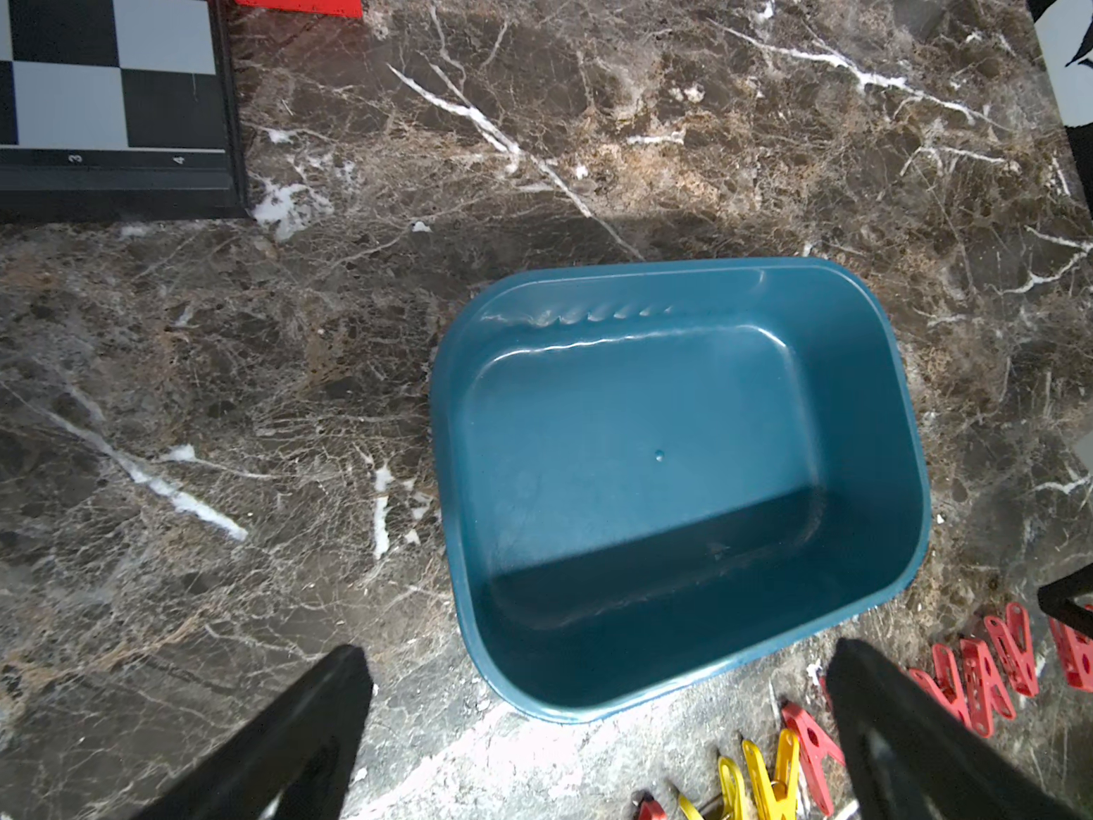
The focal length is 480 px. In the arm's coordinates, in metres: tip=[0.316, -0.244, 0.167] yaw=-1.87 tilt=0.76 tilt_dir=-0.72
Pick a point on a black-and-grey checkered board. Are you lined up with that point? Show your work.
Black-and-grey checkered board: pixel (76, 92)
Where the gripper would land if lowered vertically: (486, 569)
Offset right in the picture ≈ -0.167 m
Offset up in the picture ≈ 0.175 m
Picture right, in the arm's axes = (cos(yaw), sin(yaw)) = (cos(-1.87), sin(-1.87)) = (-0.295, -0.956)
Picture up, in the arm's axes = (-sin(yaw), cos(yaw)) = (0.956, -0.295)
Move = offset right · picture right + offset up · picture up = -0.167 · (-0.295, -0.956) + 0.175 · (0.956, -0.295) = (0.217, 0.108) m
Target = tip + move = (0.316, -0.244) + (0.217, 0.108) = (0.533, -0.136) m
Length of the move = √(0.217² + 0.108²) = 0.242 m
Lined up (within 0.02 m)? 0.242 ≥ 0.02, so no
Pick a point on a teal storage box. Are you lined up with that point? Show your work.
Teal storage box: pixel (879, 421)
Where the gripper would land if lowered vertically: (486, 569)
Offset right in the picture ≈ 0.210 m
Offset up in the picture ≈ 0.071 m
Picture right, in the arm's axes = (cos(yaw), sin(yaw)) = (cos(-1.87), sin(-1.87)) = (-0.295, -0.956)
Picture up, in the arm's axes = (-sin(yaw), cos(yaw)) = (0.956, -0.295)
Move = offset right · picture right + offset up · picture up = 0.210 · (-0.295, -0.956) + 0.071 · (0.956, -0.295) = (0.006, -0.222) m
Target = tip + move = (0.316, -0.244) + (0.006, -0.222) = (0.322, -0.466) m
Length of the move = √(0.006² + (-0.222)²) = 0.222 m
Lined up (within 0.02 m)? 0.222 ≥ 0.02, so no
